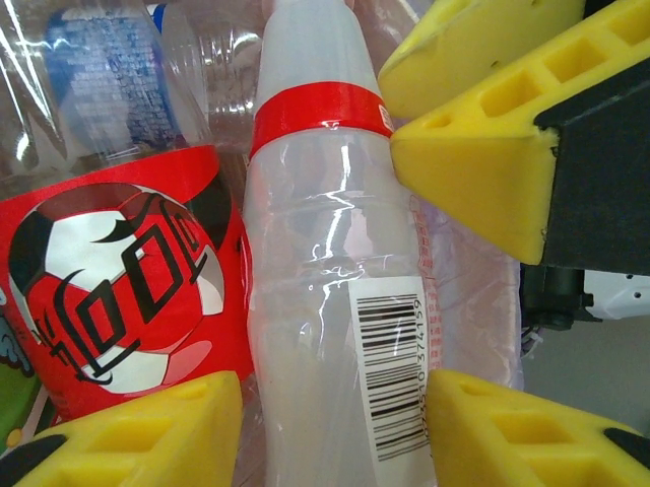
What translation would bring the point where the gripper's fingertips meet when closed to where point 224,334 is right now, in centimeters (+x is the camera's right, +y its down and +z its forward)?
(-2.8, -1.1, 1.2)

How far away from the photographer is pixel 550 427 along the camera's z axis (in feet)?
0.223

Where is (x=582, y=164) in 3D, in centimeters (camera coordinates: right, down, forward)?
(4.6, -1.4, 7.1)

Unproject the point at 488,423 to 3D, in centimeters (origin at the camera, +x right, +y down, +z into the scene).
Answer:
(2.7, 3.0, 6.7)

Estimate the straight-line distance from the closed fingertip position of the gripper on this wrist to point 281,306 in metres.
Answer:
0.023

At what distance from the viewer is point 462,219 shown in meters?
0.094

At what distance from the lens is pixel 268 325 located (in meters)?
0.096

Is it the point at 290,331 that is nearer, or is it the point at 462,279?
the point at 290,331

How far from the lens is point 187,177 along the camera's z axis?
0.338 feet

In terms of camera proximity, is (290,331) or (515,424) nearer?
(515,424)

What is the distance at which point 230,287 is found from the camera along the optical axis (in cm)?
10.8

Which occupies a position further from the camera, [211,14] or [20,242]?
[211,14]

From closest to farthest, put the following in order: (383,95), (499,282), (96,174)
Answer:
(96,174) < (383,95) < (499,282)

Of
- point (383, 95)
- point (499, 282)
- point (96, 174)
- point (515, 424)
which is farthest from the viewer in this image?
point (499, 282)

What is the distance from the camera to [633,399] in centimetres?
52.8

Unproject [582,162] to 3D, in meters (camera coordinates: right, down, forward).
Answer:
(0.046, -0.014, 0.071)

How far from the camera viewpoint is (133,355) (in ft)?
0.311

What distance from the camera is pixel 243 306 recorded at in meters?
0.111

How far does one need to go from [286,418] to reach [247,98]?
0.121m

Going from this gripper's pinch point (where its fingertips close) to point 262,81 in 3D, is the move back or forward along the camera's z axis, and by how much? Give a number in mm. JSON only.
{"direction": "forward", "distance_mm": 26}

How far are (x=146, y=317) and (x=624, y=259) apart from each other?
0.359 ft

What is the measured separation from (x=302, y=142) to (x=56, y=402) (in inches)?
3.56

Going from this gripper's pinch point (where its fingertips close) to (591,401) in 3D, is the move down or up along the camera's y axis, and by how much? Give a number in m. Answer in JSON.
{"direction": "down", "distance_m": 0.186}

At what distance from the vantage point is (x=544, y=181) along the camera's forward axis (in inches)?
2.92

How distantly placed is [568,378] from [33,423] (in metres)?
0.654

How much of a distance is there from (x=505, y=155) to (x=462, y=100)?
0.019m

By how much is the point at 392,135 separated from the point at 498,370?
0.094 metres
